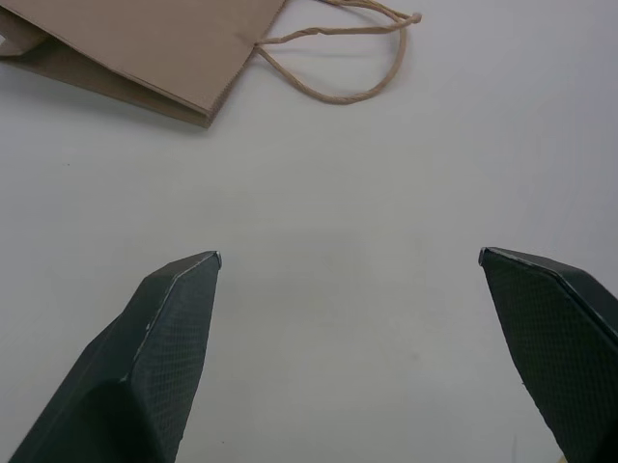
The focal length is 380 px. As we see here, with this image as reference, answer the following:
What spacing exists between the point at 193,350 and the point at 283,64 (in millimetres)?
198

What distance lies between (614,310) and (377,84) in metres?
0.189

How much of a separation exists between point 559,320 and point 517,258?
0.019 meters

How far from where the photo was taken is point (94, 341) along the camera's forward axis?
0.204 feet

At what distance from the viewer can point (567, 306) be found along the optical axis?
67 millimetres

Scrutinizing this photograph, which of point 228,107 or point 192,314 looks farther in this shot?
point 228,107

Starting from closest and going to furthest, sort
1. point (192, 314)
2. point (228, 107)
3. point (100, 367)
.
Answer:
point (100, 367), point (192, 314), point (228, 107)

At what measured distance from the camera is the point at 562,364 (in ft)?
0.227

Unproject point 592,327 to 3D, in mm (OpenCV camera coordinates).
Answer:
(46, 16, 62)

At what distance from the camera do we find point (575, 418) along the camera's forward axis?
6.6cm

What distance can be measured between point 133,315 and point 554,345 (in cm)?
7.7

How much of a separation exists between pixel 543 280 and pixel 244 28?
8.53 inches

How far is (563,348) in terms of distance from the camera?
69 mm

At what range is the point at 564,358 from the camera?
2.70 inches

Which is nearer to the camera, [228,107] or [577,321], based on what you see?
[577,321]

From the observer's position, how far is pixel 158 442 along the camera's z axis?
6.1cm

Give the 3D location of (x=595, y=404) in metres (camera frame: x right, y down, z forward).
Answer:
(0.047, 0.029, 0.062)

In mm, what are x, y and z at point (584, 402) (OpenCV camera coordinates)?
(47, 29, 64)

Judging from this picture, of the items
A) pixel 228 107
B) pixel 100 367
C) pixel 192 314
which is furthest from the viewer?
pixel 228 107

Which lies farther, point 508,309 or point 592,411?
point 508,309

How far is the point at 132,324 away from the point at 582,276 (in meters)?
0.082

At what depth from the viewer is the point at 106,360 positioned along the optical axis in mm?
58

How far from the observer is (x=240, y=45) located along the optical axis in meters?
0.218
